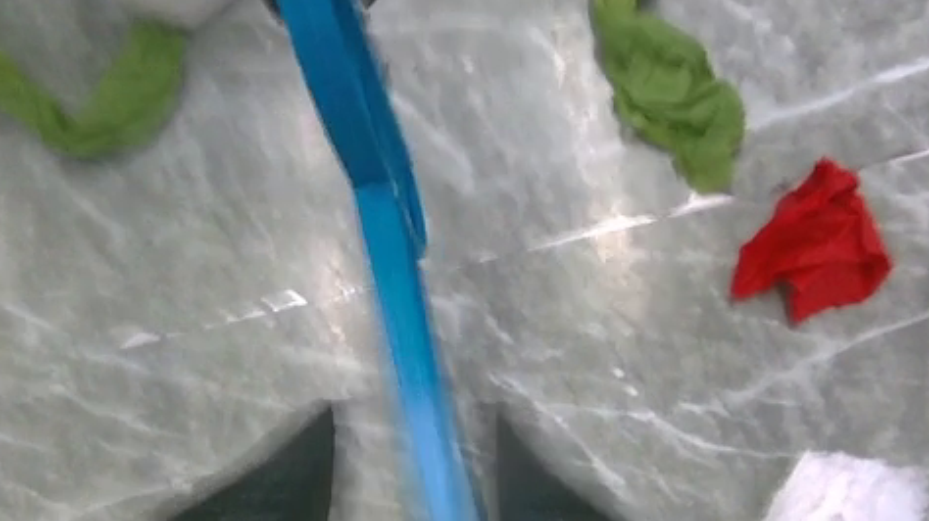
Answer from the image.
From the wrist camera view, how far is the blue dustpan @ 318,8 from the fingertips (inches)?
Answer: 3in
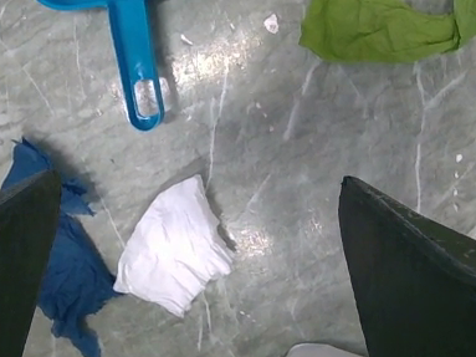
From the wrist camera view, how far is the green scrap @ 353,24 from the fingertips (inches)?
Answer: 6in
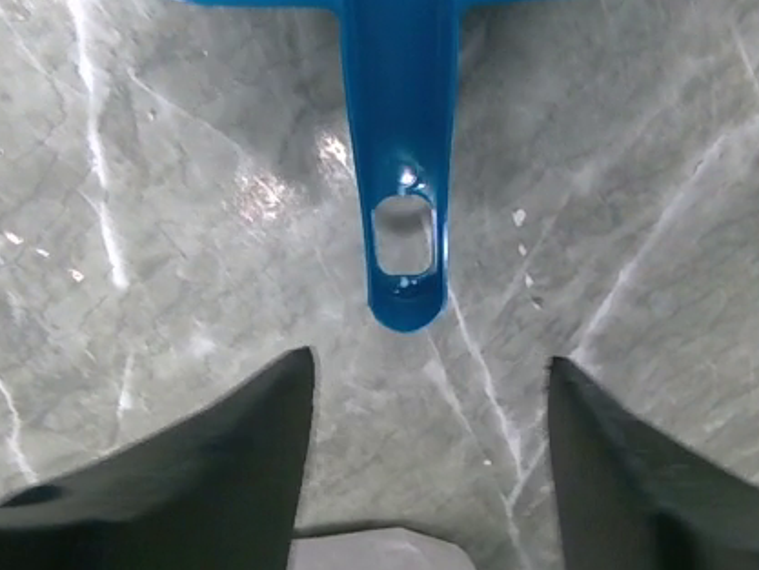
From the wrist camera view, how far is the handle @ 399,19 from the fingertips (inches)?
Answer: 3in
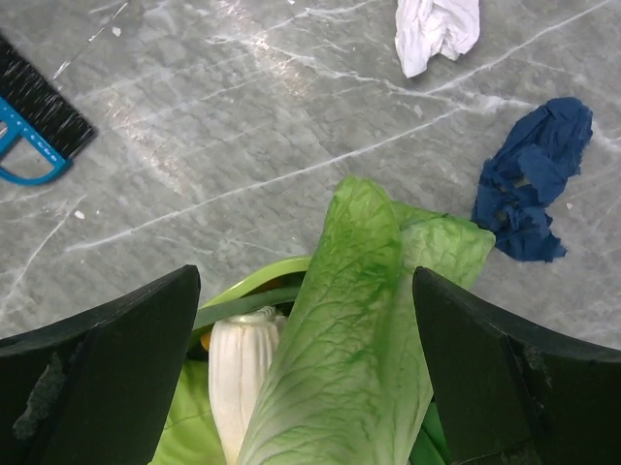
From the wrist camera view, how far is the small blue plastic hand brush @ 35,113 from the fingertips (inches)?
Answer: 11in
